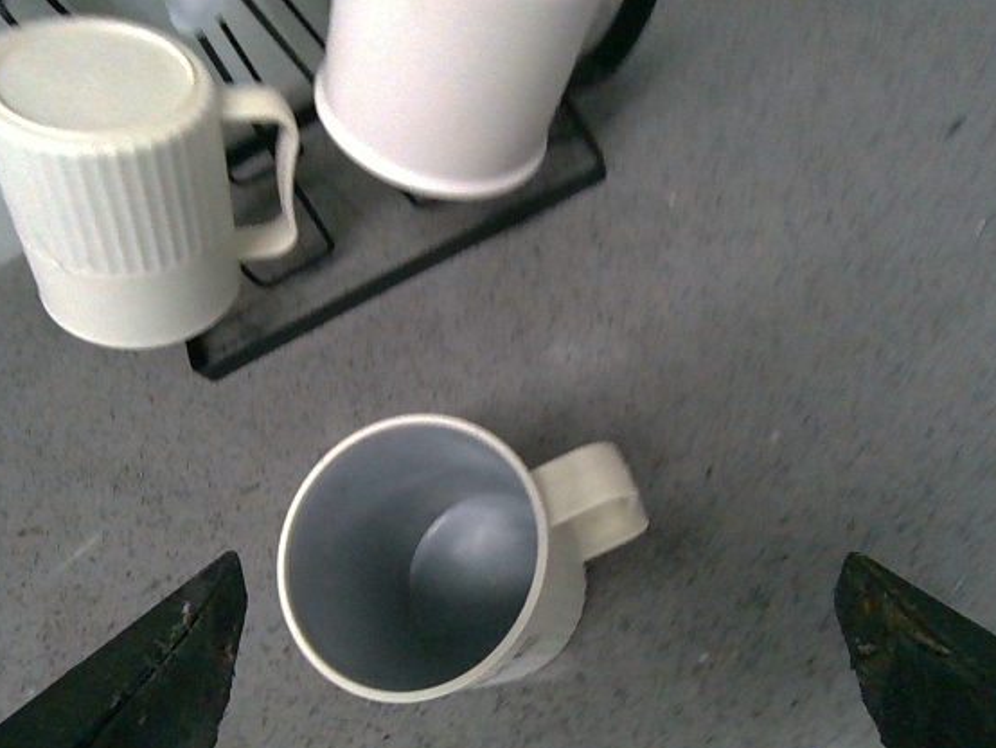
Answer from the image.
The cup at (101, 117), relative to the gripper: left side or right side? left
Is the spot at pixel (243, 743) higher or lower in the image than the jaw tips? lower
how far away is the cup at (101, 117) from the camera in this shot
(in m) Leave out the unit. 0.23
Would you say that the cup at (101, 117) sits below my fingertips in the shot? no
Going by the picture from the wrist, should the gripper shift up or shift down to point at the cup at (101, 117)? up
